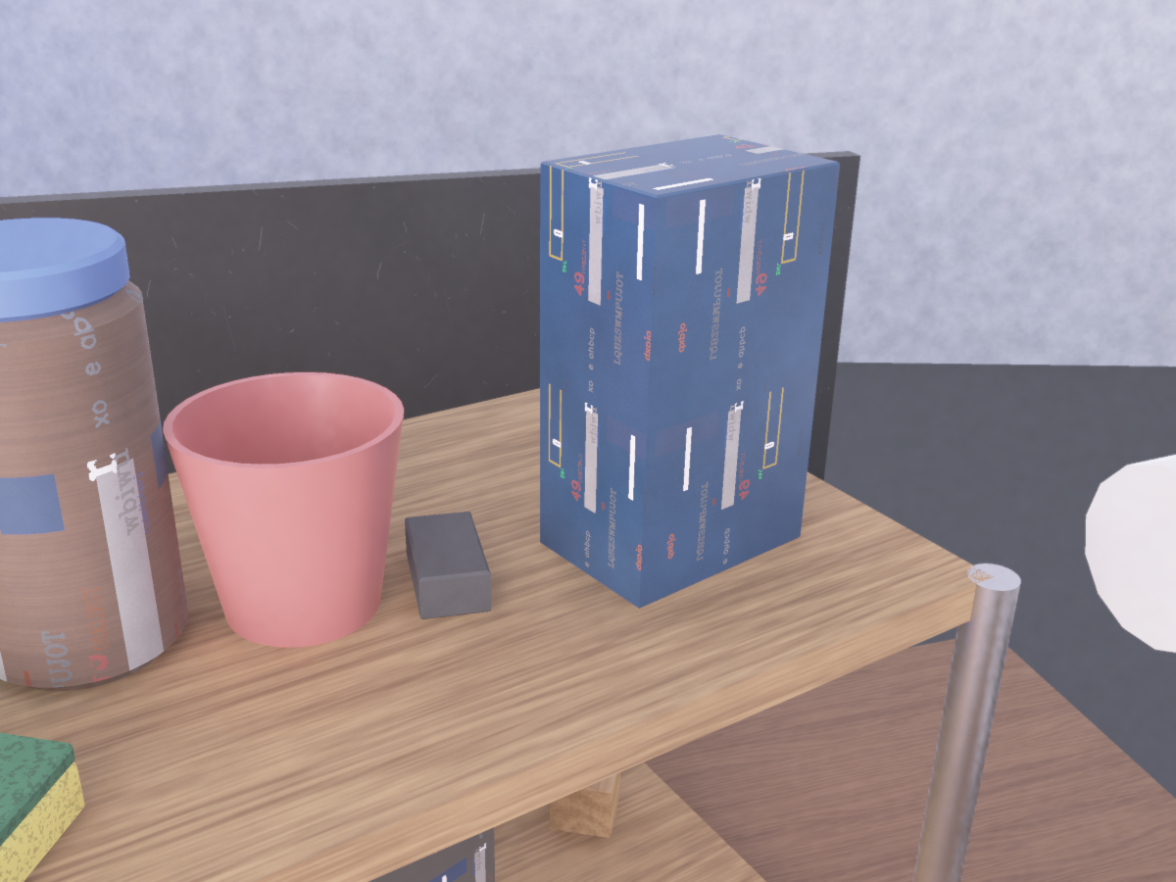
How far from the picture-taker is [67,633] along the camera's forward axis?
39.4 centimetres

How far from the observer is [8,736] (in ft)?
1.151

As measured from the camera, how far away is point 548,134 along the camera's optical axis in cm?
327.8

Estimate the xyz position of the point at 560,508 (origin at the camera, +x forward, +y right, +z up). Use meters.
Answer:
(0.486, -0.011, -0.027)

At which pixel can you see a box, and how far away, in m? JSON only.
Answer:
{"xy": [679, 355], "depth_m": 0.426}

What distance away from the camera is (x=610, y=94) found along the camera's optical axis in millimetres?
3234

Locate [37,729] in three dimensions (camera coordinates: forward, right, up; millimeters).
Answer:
(391, -179, -94)

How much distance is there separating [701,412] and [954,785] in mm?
212

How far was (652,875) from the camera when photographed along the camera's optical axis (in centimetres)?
68.1

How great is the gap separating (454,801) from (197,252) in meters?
0.658

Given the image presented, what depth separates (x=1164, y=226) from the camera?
3408mm

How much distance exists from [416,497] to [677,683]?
0.173 meters

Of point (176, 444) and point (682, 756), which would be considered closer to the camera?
point (176, 444)

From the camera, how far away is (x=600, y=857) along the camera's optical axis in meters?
0.693

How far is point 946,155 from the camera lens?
3.314m

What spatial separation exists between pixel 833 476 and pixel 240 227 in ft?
7.083

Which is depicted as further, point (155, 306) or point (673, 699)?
point (155, 306)

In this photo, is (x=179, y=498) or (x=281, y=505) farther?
(x=179, y=498)
